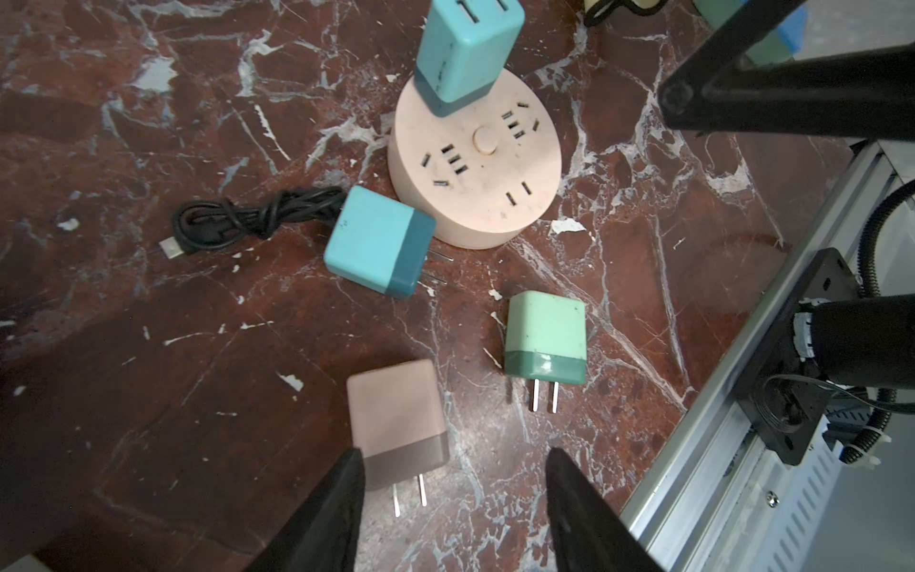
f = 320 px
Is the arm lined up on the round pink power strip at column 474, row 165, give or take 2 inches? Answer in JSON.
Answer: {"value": false}
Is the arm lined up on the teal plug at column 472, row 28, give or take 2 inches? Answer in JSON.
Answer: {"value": false}
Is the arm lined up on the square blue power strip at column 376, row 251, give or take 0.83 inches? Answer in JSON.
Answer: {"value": false}
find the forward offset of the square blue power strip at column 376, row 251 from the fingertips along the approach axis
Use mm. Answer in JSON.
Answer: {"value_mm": 80}
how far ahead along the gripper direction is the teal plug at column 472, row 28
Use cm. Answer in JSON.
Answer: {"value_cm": 10.0}
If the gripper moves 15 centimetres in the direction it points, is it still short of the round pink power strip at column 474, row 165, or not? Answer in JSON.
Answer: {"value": false}
